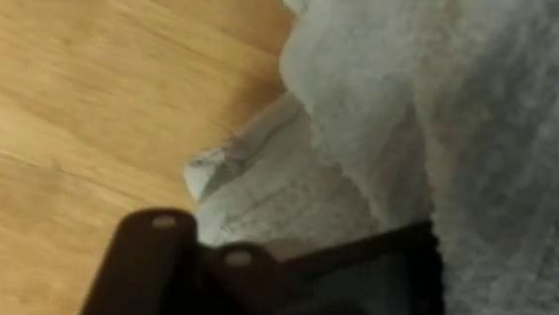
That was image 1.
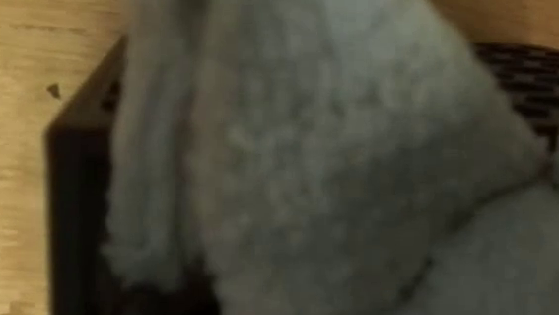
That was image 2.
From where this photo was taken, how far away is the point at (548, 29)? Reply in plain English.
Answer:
It's about 237 millimetres away.
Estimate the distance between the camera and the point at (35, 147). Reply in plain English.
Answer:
I'd estimate 224 millimetres.
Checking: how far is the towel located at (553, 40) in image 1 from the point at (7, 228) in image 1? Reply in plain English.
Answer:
About 242 millimetres, straight-line.
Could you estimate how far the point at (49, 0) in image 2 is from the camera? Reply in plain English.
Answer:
Approximately 214 millimetres.
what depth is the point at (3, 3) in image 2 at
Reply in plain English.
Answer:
The camera is 212 millimetres from the point at (3, 3) in image 2.
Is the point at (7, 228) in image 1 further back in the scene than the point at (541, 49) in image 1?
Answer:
Yes
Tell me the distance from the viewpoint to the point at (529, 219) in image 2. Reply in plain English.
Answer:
Approximately 73 millimetres.
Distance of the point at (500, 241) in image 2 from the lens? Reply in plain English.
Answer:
Its depth is about 74 millimetres.
